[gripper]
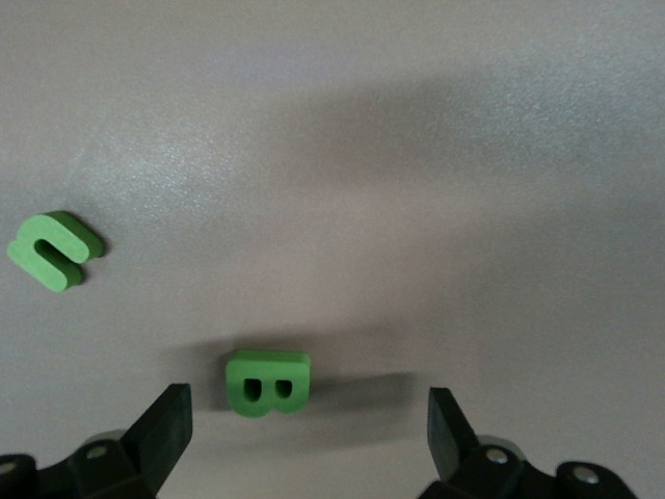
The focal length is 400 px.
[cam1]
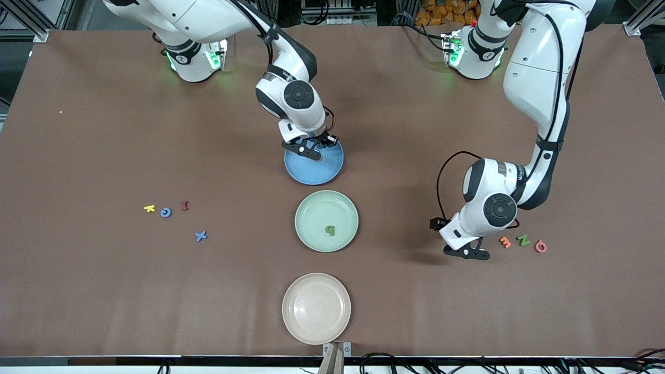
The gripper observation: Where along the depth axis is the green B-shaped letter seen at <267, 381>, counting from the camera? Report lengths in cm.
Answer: About 14.7 centimetres.
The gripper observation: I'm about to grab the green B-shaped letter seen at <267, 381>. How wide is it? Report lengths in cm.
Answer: About 3.1 centimetres.
